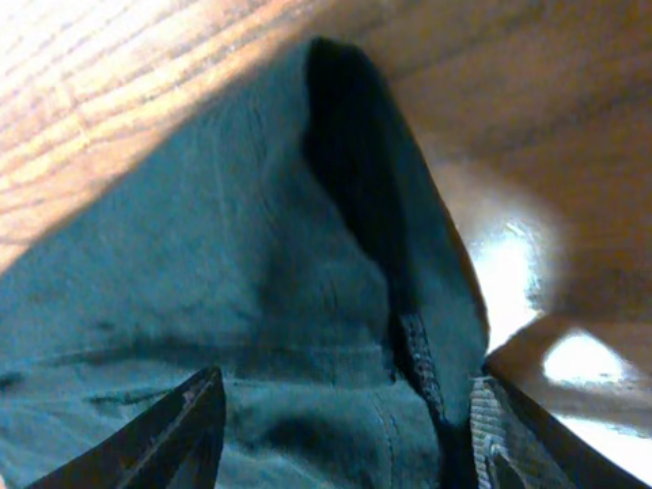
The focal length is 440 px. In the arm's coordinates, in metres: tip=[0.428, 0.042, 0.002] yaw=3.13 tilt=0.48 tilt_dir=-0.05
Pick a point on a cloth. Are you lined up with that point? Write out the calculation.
Cloth: at (264, 262)
Spot straight below the gripper: (363, 383)
Offset right in the picture ≈ -0.028 m
Offset up in the picture ≈ 0.024 m
Picture right, in the arm's axes = (cos(yaw), sin(yaw)) = (cos(3.13), sin(3.13)) = (-1.000, 0.012)
Picture up, in the arm's axes = (-sin(yaw), cos(yaw)) = (-0.012, -1.000)
Move = offset right · picture right + offset up · picture up = -0.028 · (-1.000, 0.012) + 0.024 · (-0.012, -1.000) = (0.028, -0.024) m
Target = tip + move = (0.428, 0.042) + (0.028, -0.024) = (0.456, 0.018) m
Distance to move = √(0.028² + (-0.024)²) = 0.037 m
Lined up (within 0.02 m)? 0.037 ≥ 0.02, so no
